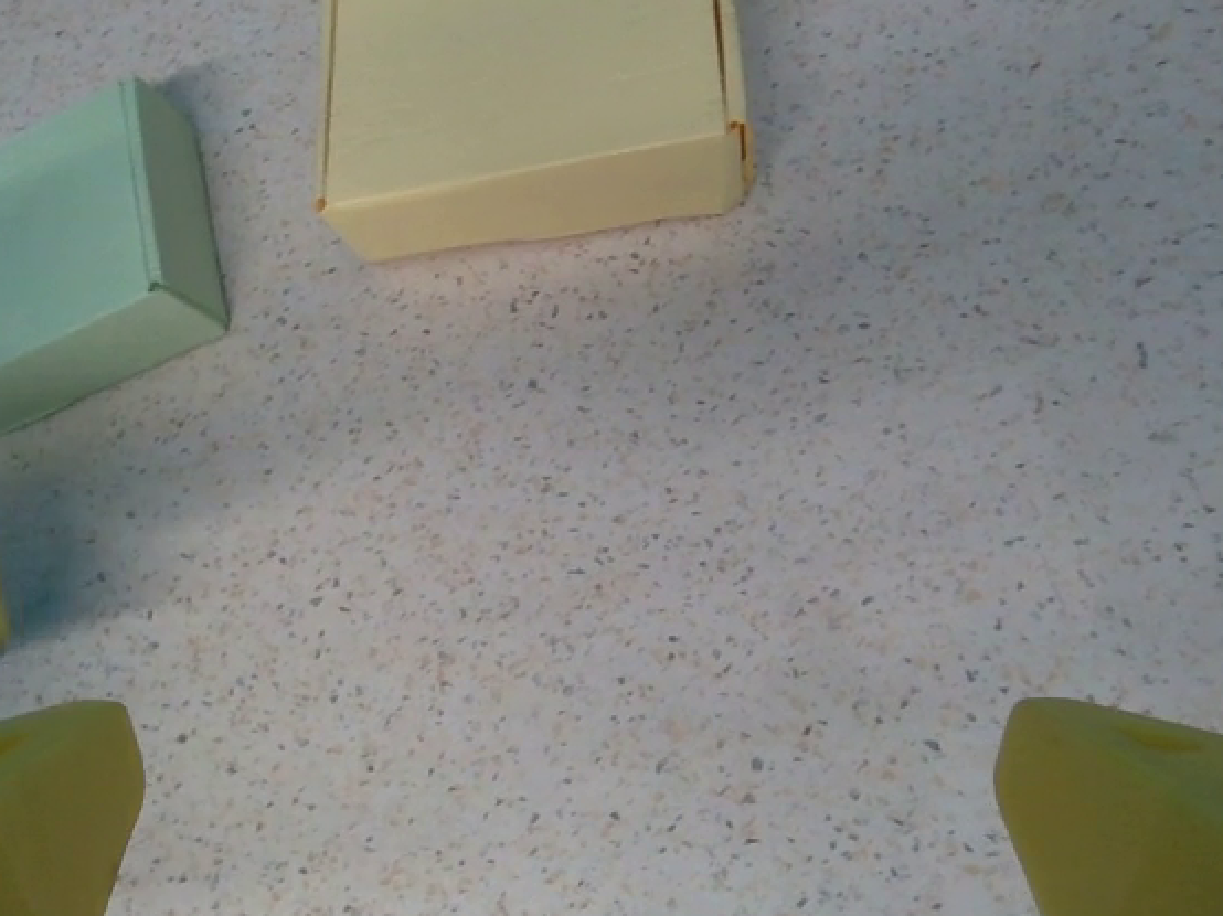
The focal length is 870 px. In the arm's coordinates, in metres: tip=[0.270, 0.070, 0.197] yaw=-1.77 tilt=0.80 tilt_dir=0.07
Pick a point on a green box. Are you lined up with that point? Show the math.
Green box: pixel (32, 272)
Spot straight below the gripper: (724, 710)
Gap right in the image ≈ -0.253 m
Gap up in the image ≈ 0.162 m
Image right, in the arm's axes = (cos(yaw), sin(yaw)) = (cos(-1.77), sin(-1.77)) = (-0.198, -0.980)
Image up, in the arm's axes = (-sin(yaw), cos(yaw)) = (0.980, -0.198)
Move = gap right * image right + gap up * image up = -0.253 * (-0.198, -0.980) + 0.162 * (0.980, -0.198) = (0.209, 0.216) m
Goal = tip + move = (0.270, 0.070) + (0.209, 0.216) = (0.479, 0.286) m
Distance to move = sqrt(0.209^2 + 0.216^2) = 0.301 m
Lined up (within 0.02 m)? 0.301 >= 0.02, so no
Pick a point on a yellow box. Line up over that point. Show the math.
Yellow box: pixel (528, 73)
Spot straight below the gripper: (724, 710)
Gap right in the image ≈ -0.049 m
Gap up in the image ≈ 0.205 m
Image right, in the arm's axes = (cos(yaw), sin(yaw)) = (cos(-1.77), sin(-1.77)) = (-0.198, -0.980)
Image up, in the arm's axes = (-sin(yaw), cos(yaw)) = (0.980, -0.198)
Move = gap right * image right + gap up * image up = -0.049 * (-0.198, -0.980) + 0.205 * (0.980, -0.198) = (0.211, 0.007) m
Goal = tip + move = (0.270, 0.070) + (0.211, 0.007) = (0.481, 0.077) m
Distance to move = sqrt(0.211^2 + 0.007^2) = 0.211 m
Lined up before moving (within 0.02 m)? 0.211 >= 0.02, so no
